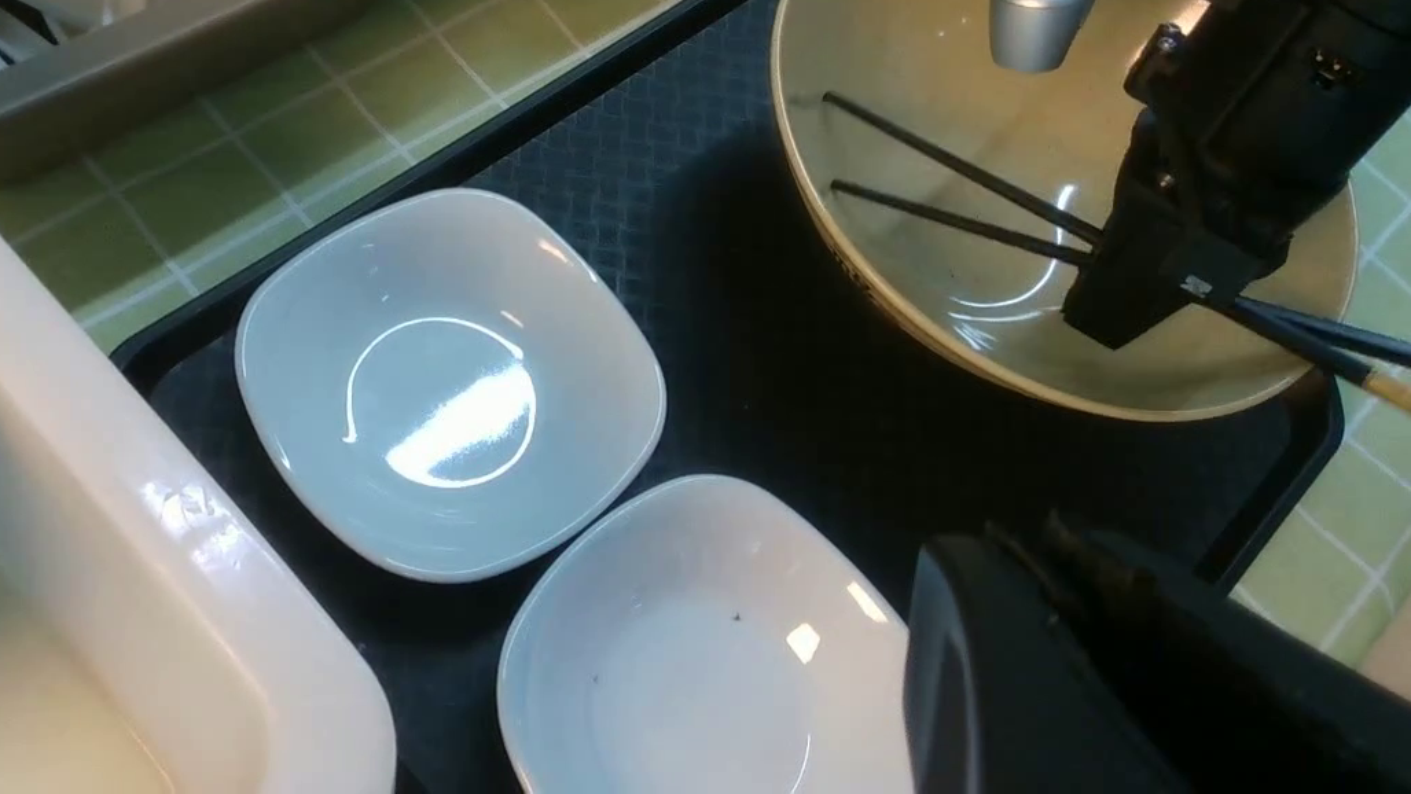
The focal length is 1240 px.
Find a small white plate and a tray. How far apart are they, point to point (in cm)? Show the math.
Small white plate: at (452, 379), depth ≈ 41.6 cm
Tray: at (636, 153), depth ≈ 48.6 cm
Gap across the image ≈ 10.8 cm
Depth gap = 48.6 - 41.6 = 7.0 cm
Total distance = sqrt(gap across the image^2 + depth gap^2) = sqrt(10.8^2 + 7.0^2) = 12.9 cm
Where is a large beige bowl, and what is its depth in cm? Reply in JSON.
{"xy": [879, 29], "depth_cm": 48.2}
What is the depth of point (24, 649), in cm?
35.7
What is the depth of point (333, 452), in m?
0.39
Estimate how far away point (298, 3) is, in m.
0.43
